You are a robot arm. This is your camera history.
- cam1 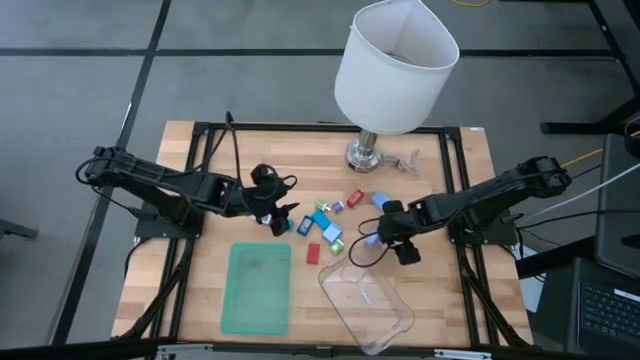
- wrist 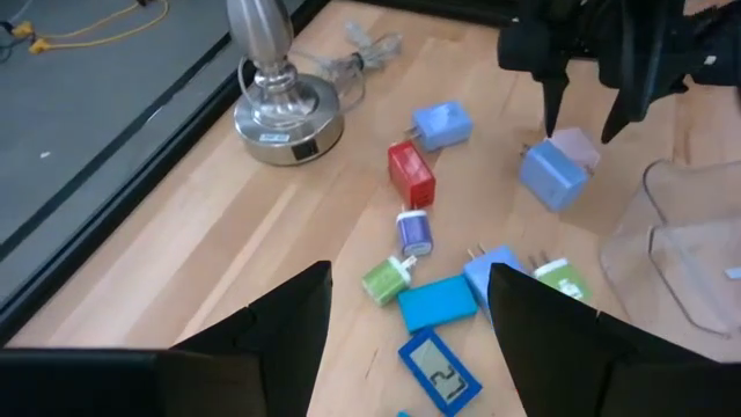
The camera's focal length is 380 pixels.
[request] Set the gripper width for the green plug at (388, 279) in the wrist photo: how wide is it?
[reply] Maybe 29 mm.
